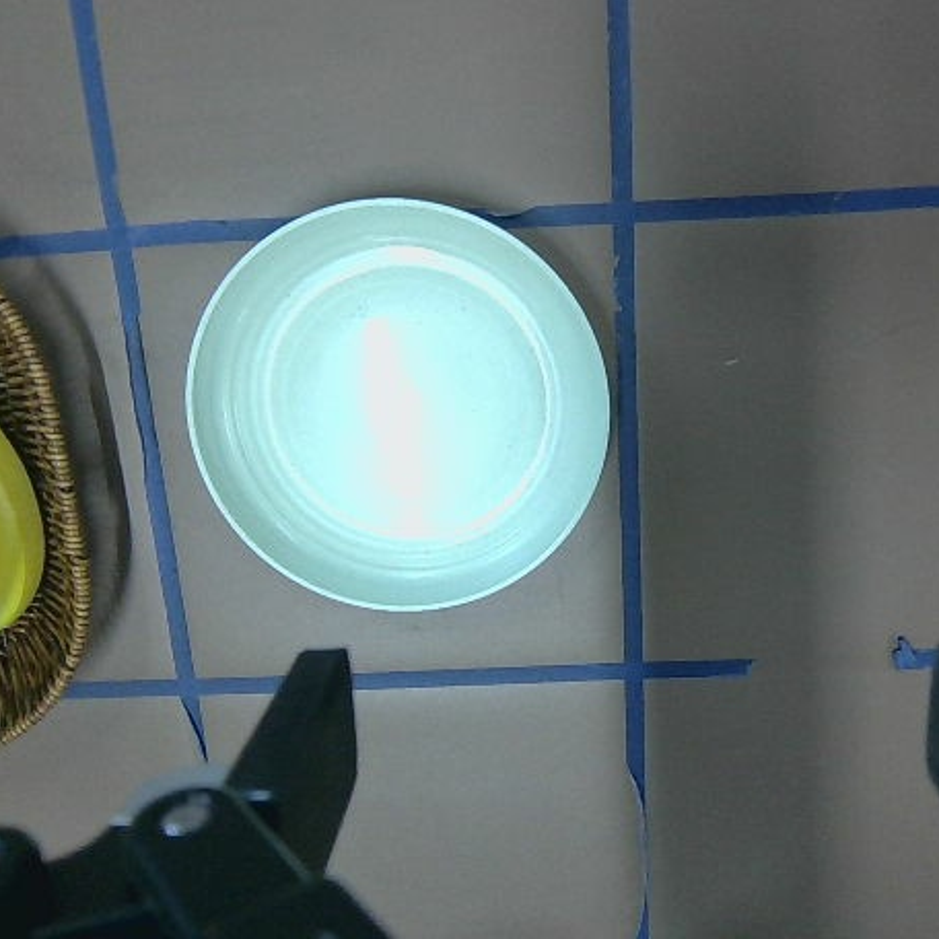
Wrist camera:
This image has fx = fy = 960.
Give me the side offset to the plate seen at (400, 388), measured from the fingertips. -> 3.9 inches left
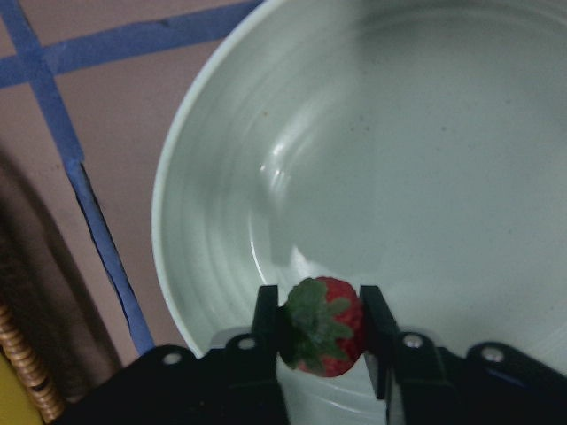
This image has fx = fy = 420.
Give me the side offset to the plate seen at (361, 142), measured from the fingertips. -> 0.5 inches right
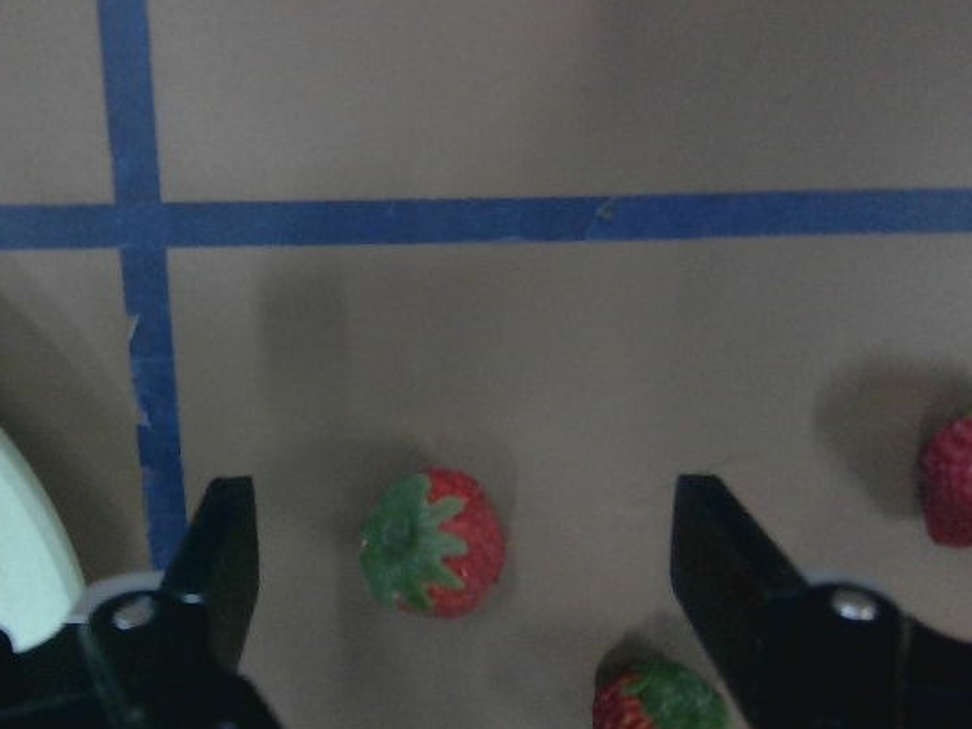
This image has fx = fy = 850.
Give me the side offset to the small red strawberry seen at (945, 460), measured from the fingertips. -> 4.3 inches right
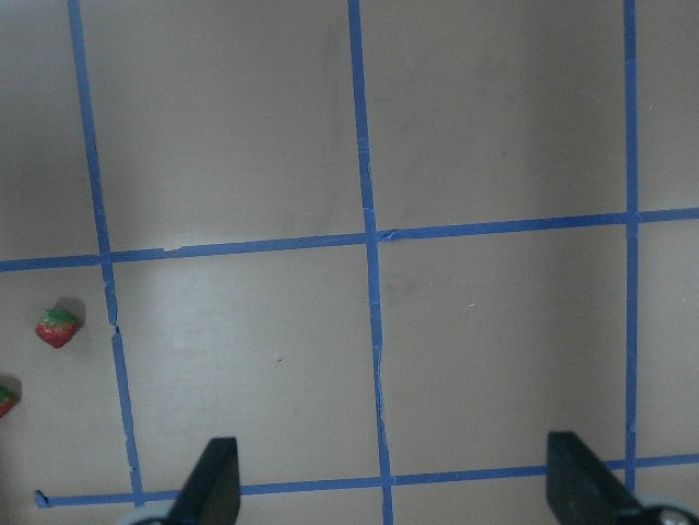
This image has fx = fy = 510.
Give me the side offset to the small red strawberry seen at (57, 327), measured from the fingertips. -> 10.8 inches left
